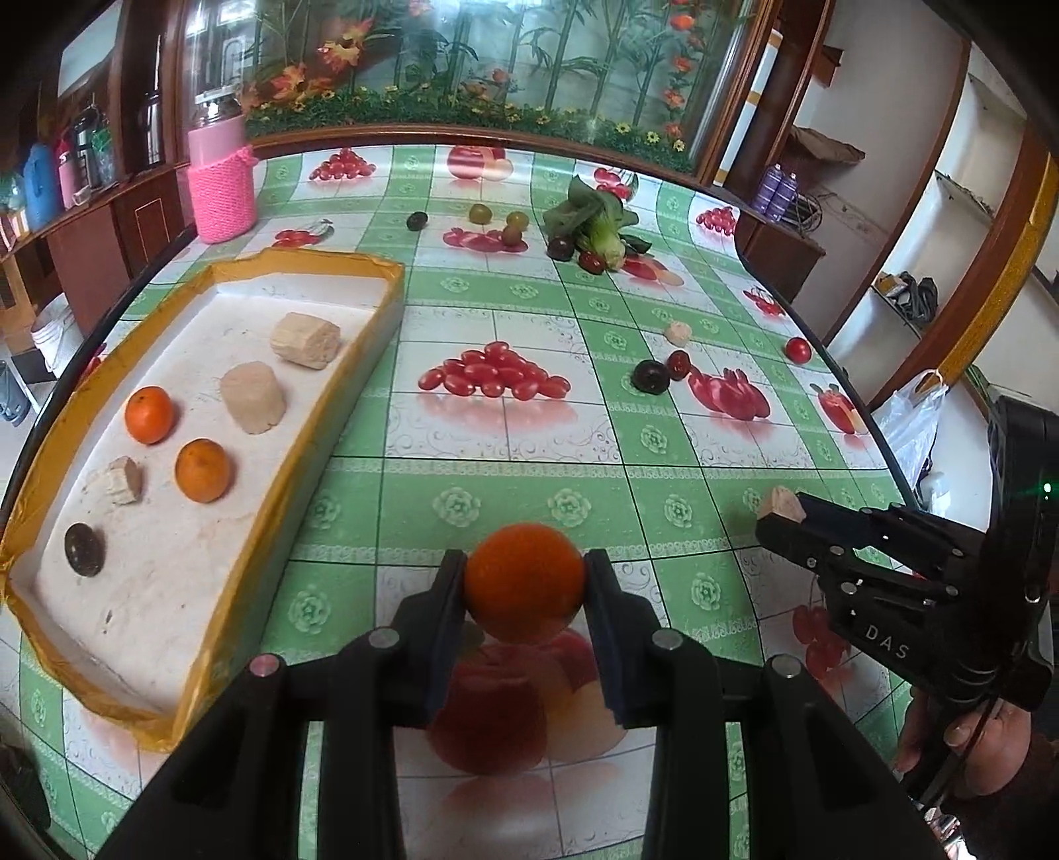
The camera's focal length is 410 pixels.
Order the yellow-rimmed white tray and the orange at <523, 577> by distance to the camera: which is closest?
Answer:
The orange
would the orange at <523, 577> be more than 0.02 m across
Answer:
Yes
